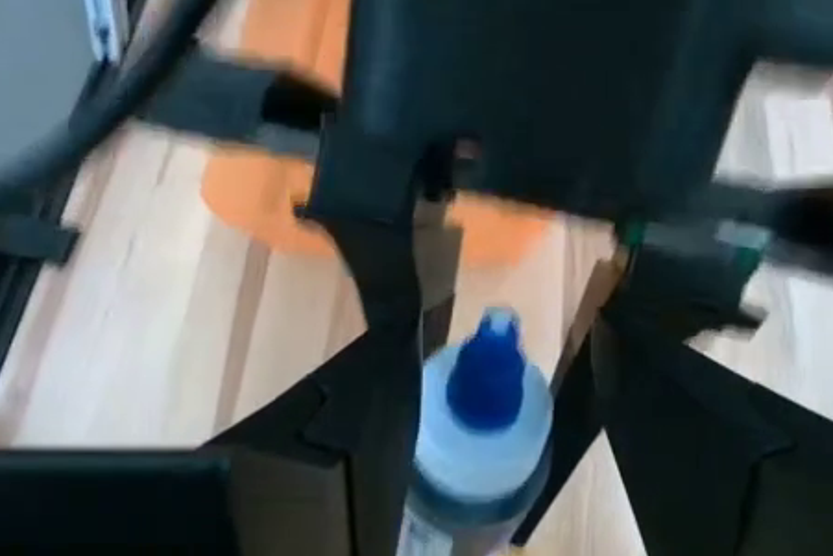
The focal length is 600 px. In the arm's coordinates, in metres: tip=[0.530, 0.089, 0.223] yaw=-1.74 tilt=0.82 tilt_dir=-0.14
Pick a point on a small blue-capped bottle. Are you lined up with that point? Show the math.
Small blue-capped bottle: at (482, 457)
Going straight down, the gripper lands at: (511, 328)
Offset right in the picture ≈ -0.006 m
Offset up in the picture ≈ -0.020 m
Picture right, in the arm's axes = (cos(yaw), sin(yaw)) = (cos(-1.74), sin(-1.74)) = (-0.168, -0.986)
Picture up, in the arm's axes = (-sin(yaw), cos(yaw)) = (0.986, -0.168)
Move = offset right × picture right + offset up × picture up = -0.006 × (-0.168, -0.986) + (-0.020) × (0.986, -0.168) = (-0.019, 0.009) m
Goal = tip + move = (0.530, 0.089) + (-0.019, 0.009) = (0.511, 0.098) m
Length of the move = √((-0.019)² + 0.009²) = 0.021 m
Lined up (within 0.02 m)? 0.021 ≥ 0.02, so no
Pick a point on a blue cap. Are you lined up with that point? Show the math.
Blue cap: at (492, 362)
Going straight down, the gripper lands at: (511, 328)
Offset right in the picture ≈ -0.004 m
Offset up in the picture ≈ -0.006 m
Picture right, in the arm's axes = (cos(yaw), sin(yaw)) = (cos(-1.74), sin(-1.74)) = (-0.168, -0.986)
Picture up, in the arm's axes = (-sin(yaw), cos(yaw)) = (0.986, -0.168)
Move = offset right × picture right + offset up × picture up = -0.004 × (-0.168, -0.986) + (-0.006) × (0.986, -0.168) = (-0.005, 0.005) m
Goal = tip + move = (0.530, 0.089) + (-0.005, 0.005) = (0.525, 0.094) m
Length of the move = √((-0.005)² + 0.005²) = 0.007 m
Lined up (within 0.02 m)? 0.007 < 0.02, so yes
